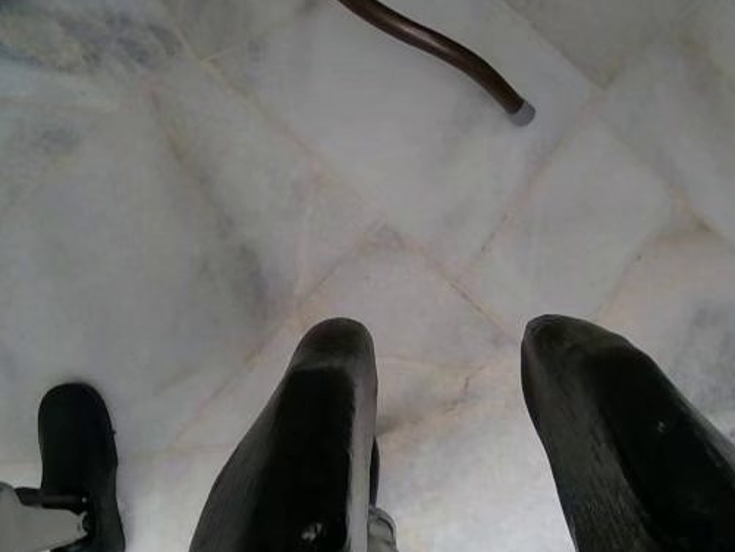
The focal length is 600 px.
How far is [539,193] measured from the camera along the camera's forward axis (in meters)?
0.685

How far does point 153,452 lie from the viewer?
0.633 meters

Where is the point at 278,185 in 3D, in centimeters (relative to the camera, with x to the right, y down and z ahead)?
(-10.1, -10.2, 67.9)

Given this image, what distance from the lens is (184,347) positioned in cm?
64.9

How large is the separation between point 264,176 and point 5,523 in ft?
1.348

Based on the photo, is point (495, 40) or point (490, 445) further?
point (495, 40)

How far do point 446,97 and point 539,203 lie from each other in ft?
0.542

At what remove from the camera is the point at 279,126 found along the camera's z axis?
690 millimetres

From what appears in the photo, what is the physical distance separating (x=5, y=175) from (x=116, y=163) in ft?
0.400

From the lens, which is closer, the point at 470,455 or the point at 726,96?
the point at 470,455

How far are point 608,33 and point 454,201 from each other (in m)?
0.293

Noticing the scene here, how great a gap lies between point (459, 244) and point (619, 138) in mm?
235

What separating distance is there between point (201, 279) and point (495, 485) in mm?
393

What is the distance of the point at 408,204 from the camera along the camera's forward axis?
0.679m

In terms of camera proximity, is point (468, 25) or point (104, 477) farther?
point (468, 25)

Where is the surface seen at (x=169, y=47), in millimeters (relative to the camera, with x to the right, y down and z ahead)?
(-229, -264, 701)

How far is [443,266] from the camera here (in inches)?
26.31

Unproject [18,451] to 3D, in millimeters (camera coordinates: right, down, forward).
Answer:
(-370, 186, 631)

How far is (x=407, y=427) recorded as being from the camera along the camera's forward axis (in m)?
0.639

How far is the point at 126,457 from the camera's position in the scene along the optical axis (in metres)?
0.632

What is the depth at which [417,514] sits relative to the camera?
62.6cm
